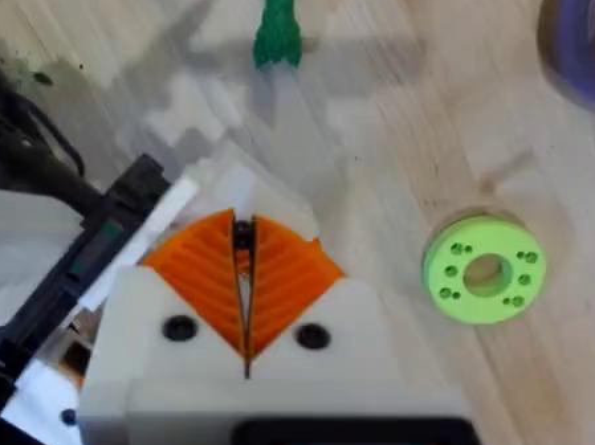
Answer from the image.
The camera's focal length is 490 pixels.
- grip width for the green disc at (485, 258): 4 in.
